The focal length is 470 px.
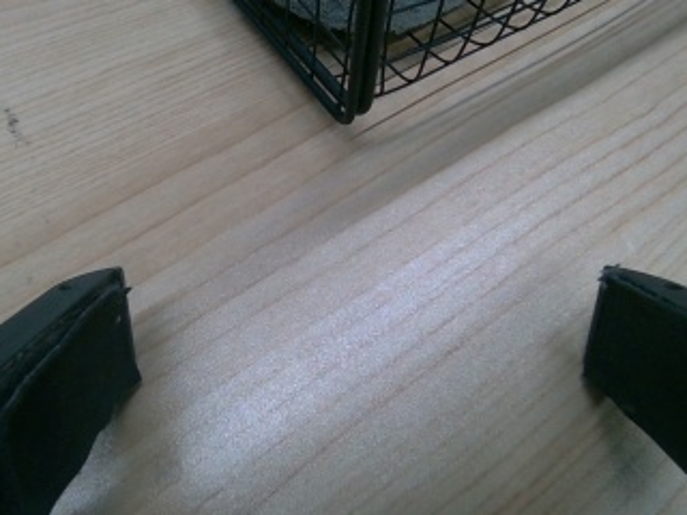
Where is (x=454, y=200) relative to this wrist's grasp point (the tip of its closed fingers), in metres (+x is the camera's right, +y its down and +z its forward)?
(0.026, -0.022, 0.003)

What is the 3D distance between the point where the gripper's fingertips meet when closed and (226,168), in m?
0.044

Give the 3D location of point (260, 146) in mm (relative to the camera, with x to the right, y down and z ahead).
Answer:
(-22, -29, 121)

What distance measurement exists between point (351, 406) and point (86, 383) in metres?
0.049

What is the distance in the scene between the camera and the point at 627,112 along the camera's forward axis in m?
0.133

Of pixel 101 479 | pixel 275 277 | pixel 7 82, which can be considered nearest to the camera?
pixel 101 479

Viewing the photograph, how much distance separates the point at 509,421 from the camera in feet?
0.308

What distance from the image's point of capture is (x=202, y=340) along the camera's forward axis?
0.097 meters

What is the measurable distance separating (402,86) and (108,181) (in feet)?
0.272

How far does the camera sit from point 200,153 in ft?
0.391

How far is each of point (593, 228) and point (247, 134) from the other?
0.293 feet

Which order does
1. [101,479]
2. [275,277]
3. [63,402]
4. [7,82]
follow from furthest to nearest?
[7,82] > [275,277] > [101,479] > [63,402]

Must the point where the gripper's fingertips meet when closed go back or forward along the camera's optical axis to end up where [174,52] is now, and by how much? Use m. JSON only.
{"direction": "forward", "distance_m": 0.021}

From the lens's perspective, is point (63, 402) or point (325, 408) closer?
point (63, 402)

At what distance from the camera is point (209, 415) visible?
9.1cm

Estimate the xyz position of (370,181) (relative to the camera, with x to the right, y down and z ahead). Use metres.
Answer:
(0.007, -0.019, 0.118)

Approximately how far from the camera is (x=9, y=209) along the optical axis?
10.8 cm

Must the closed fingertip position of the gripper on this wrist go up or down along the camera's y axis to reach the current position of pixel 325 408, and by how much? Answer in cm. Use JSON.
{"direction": "down", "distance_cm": 2.3}

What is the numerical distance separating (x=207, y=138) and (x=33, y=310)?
2.78 inches

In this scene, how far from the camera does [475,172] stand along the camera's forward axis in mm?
121

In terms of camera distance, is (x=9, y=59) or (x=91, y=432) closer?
(x=91, y=432)

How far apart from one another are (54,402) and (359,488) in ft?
0.181

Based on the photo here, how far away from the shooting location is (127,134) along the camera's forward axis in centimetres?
12.1

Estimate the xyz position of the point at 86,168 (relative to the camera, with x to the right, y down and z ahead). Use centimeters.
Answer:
(-6.6, -2.3, 11.5)

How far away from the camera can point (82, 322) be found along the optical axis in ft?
0.214

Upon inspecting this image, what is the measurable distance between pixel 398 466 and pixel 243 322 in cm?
4.2
